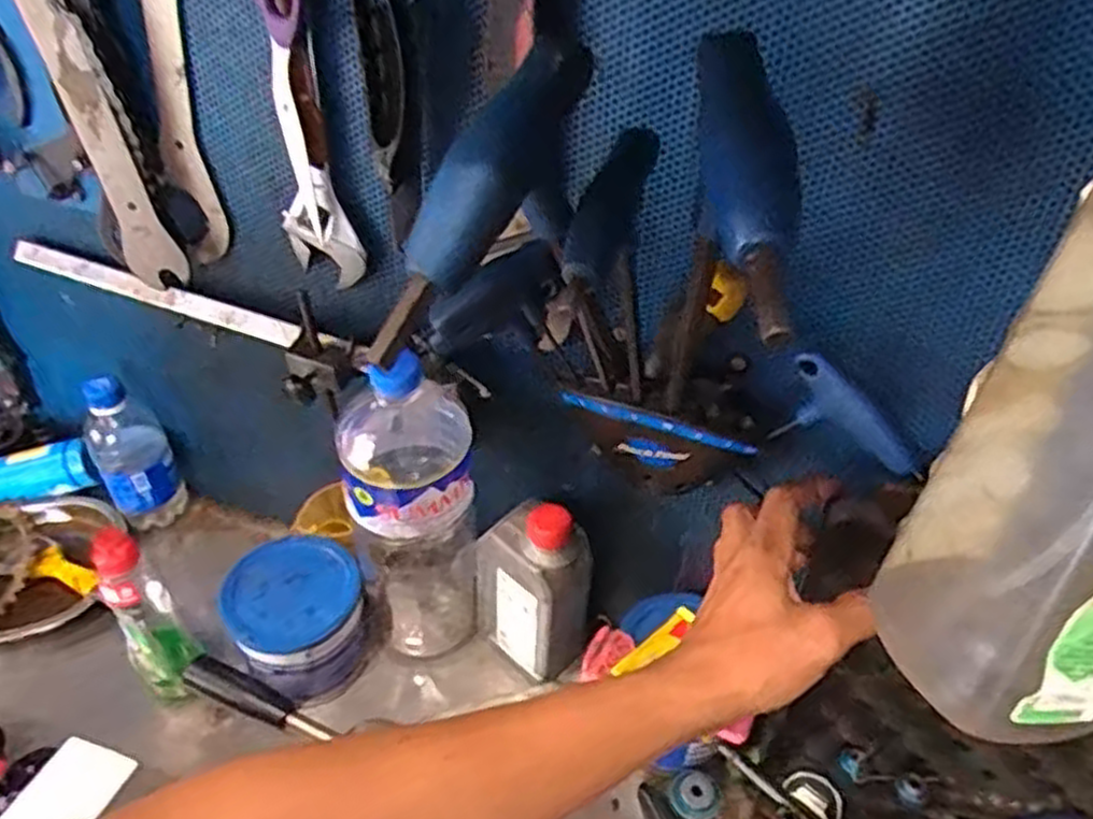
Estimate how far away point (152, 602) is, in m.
0.619
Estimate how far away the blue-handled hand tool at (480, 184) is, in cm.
30.4
